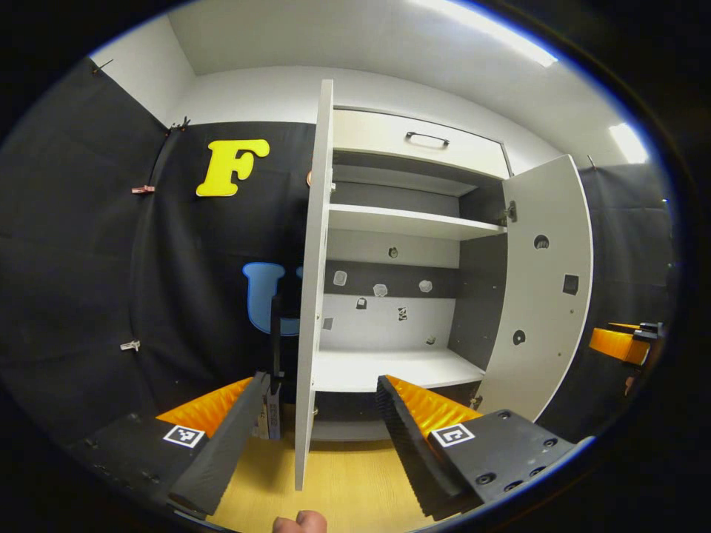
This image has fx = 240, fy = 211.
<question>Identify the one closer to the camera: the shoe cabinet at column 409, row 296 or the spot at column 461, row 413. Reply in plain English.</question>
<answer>The spot at column 461, row 413 is in front.</answer>
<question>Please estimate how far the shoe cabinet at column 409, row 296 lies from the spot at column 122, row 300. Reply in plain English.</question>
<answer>Roughly 101.9 cm in a straight line.</answer>
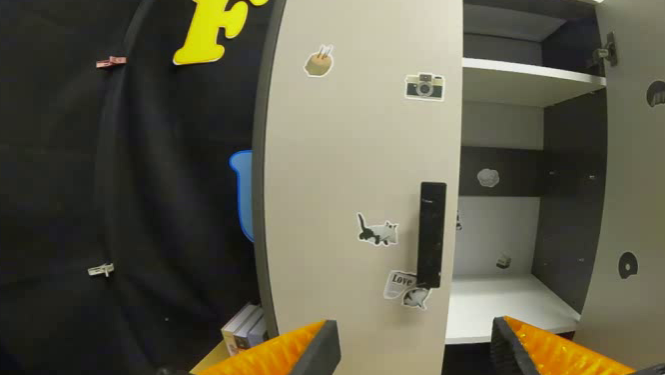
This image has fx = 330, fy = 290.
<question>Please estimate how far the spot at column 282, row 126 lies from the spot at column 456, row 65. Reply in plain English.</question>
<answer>Roughly 24.0 cm in a straight line.</answer>
